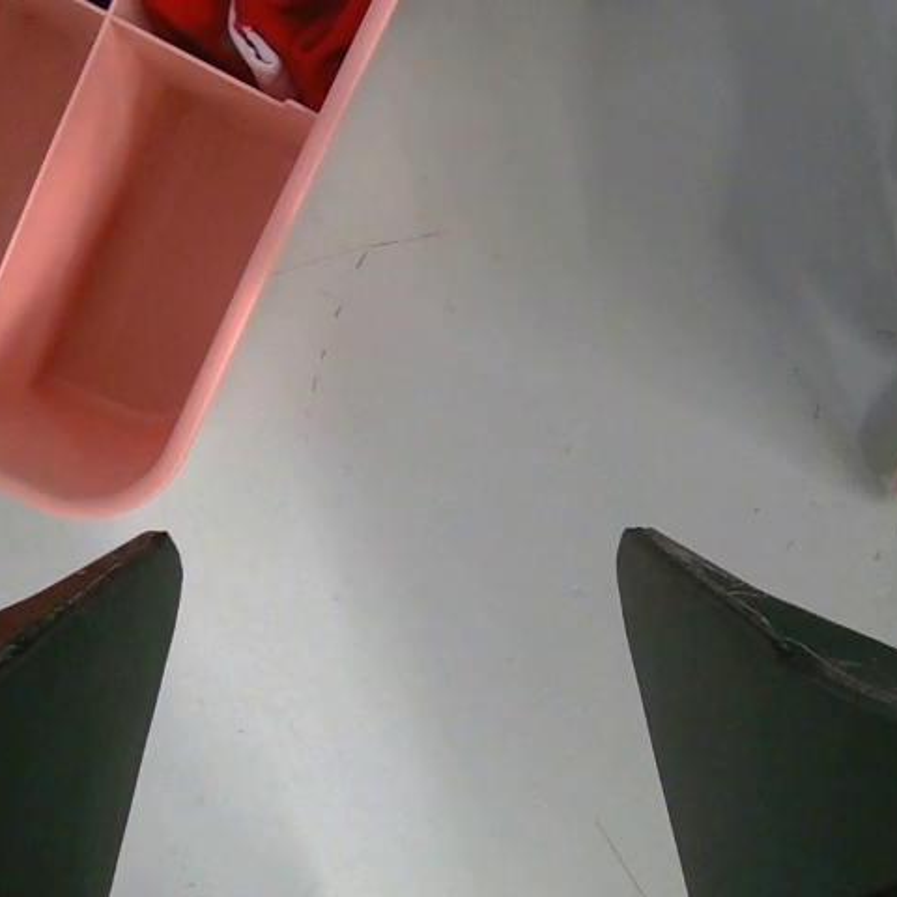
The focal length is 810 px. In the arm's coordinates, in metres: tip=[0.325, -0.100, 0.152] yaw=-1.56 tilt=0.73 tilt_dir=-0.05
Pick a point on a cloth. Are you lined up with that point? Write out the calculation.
Cloth: at (273, 42)
Spot straight below the gripper: (381, 448)
Offset right in the picture ≈ -0.028 m
Offset up in the picture ≈ 0.115 m
Picture right, in the arm's axes = (cos(yaw), sin(yaw)) = (cos(-1.56), sin(-1.56)) = (0.011, -1.000)
Picture up, in the arm's axes = (-sin(yaw), cos(yaw)) = (1.000, 0.011)
Move = offset right · picture right + offset up · picture up = -0.028 · (0.011, -1.000) + 0.115 · (1.000, 0.011) = (0.115, 0.029) m
Target = tip + move = (0.325, -0.100) + (0.115, 0.029) = (0.440, -0.071) m
Distance to move = √(0.115² + 0.029²) = 0.119 m
Lined up (within 0.02 m)? 0.119 ≥ 0.02, so no
